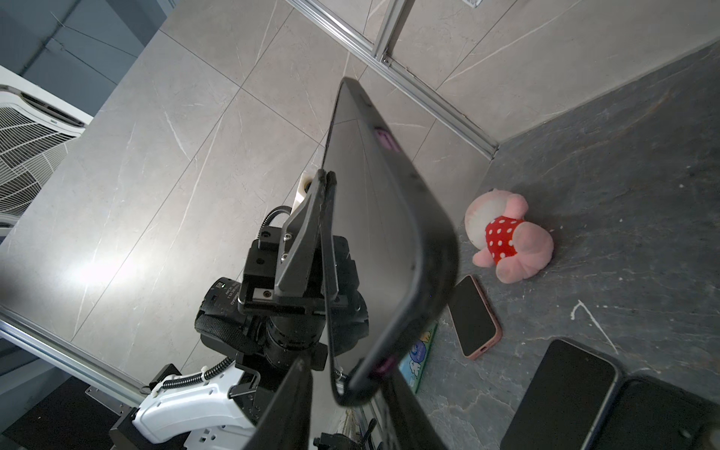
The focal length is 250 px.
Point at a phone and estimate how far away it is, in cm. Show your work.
Position in the image: (478, 330)
Opposite edges: (454, 326), (489, 307)
Span in pixels = √((489 - 454)² + (326 - 307)²) = 40 px
Physical span ≈ 7.3 cm
Distance from the camera = focal length · physical span / span in pixels = 250 · 7.3 / 40 = 45.6 cm
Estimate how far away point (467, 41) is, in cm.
55.7
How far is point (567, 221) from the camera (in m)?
0.39
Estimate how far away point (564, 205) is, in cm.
40.5
